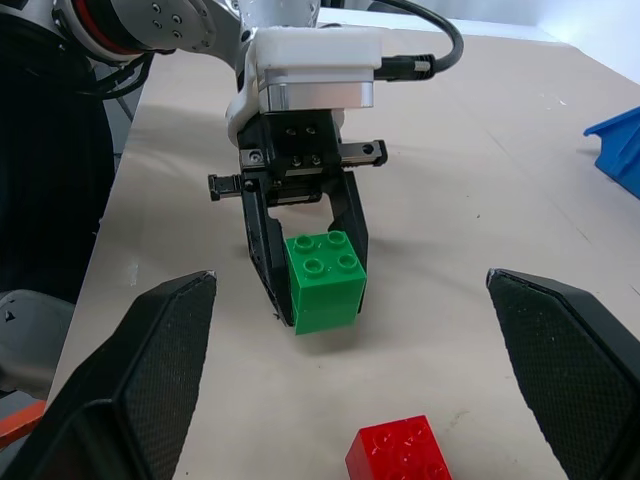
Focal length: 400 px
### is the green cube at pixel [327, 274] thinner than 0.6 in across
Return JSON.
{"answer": false}

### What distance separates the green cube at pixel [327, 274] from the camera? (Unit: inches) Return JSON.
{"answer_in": 6.7}

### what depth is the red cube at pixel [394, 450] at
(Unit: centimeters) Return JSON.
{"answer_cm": 14.8}

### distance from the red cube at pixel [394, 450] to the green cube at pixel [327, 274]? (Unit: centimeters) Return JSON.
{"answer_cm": 7.3}

